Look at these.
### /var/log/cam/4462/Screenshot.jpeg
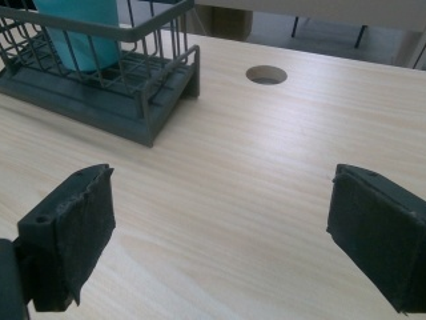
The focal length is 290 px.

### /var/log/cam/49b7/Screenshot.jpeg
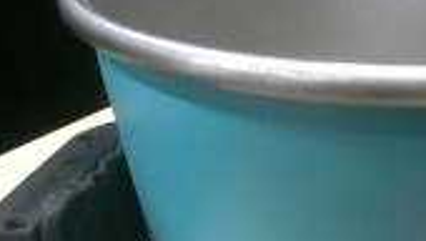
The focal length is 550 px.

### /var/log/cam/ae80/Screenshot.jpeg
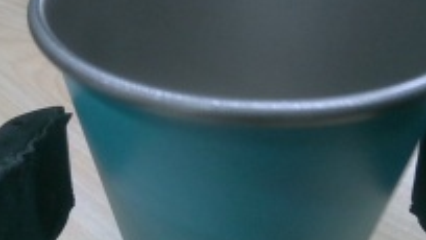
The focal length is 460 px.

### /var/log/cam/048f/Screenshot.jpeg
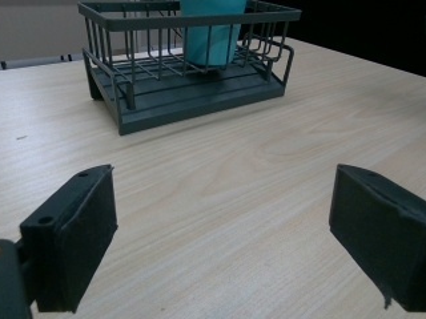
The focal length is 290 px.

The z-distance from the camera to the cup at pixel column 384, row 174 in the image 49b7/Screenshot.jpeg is 1.9 in.
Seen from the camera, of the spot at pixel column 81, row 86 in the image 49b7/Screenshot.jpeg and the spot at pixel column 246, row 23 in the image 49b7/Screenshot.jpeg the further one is the spot at pixel column 81, row 86 in the image 49b7/Screenshot.jpeg.
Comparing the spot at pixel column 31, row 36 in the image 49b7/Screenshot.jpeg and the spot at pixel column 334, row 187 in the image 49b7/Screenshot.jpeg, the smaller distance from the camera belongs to the spot at pixel column 334, row 187 in the image 49b7/Screenshot.jpeg.
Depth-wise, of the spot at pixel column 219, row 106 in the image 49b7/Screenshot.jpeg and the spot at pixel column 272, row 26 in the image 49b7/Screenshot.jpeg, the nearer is the spot at pixel column 219, row 106 in the image 49b7/Screenshot.jpeg.
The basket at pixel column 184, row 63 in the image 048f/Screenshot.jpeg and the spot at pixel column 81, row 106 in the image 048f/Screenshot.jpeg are 5.2 in apart.
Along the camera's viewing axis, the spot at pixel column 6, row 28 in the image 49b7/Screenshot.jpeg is 44.0 in out.
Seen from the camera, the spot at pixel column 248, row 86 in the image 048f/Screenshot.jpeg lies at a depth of 15.1 in.
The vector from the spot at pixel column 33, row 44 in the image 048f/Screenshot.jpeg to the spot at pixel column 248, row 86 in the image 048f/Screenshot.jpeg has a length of 54.5 in.
